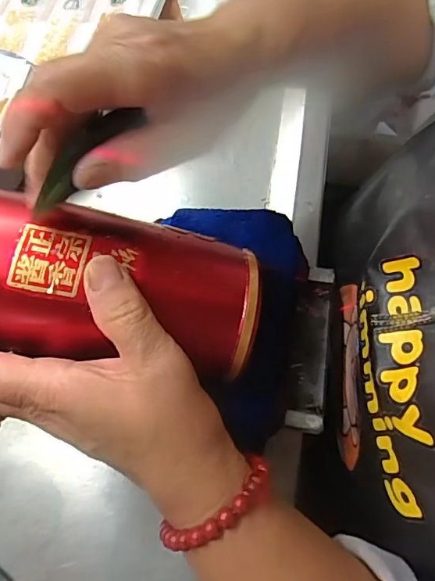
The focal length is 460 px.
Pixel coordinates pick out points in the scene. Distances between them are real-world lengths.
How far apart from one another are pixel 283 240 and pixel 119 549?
217 mm

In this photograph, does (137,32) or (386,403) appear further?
(386,403)

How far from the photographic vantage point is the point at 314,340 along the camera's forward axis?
33.2 centimetres

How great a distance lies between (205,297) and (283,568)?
122mm

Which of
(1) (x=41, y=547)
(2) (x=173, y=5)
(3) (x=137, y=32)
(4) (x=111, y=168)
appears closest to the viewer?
(3) (x=137, y=32)

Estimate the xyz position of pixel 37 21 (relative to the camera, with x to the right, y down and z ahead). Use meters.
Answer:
(-0.183, -0.273, 0.425)

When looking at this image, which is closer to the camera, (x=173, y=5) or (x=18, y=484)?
(x=18, y=484)

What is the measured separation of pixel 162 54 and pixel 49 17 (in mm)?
347

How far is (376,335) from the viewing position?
0.837 ft

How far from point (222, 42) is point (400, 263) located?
0.147m

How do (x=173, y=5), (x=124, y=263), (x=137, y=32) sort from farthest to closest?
(x=173, y=5), (x=124, y=263), (x=137, y=32)

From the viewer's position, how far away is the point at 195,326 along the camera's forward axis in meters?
0.253

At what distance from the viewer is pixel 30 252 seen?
22.0 centimetres

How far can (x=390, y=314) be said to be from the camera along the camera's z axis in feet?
0.824

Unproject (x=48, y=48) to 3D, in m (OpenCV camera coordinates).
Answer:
(-0.169, -0.241, 0.424)

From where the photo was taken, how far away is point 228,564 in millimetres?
222

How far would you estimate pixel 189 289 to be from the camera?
0.252 m

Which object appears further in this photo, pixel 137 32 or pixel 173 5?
pixel 173 5

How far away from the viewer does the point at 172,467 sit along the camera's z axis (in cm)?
21.4

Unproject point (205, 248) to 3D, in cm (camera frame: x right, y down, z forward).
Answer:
(-0.6, -2.6, 26.3)

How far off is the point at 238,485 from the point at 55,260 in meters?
0.131

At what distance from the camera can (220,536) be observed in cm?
22.0

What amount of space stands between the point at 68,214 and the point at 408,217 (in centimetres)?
17.6
